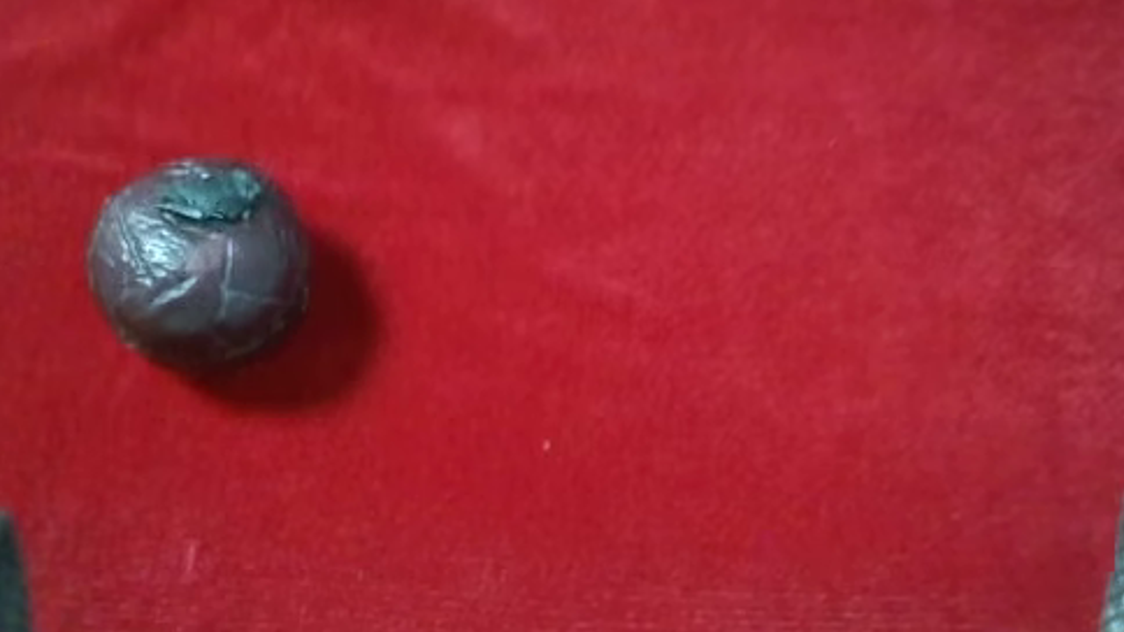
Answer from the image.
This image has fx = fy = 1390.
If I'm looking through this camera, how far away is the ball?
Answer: That's 36.2 cm.
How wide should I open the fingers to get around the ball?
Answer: I'd estimate 5.7 cm.
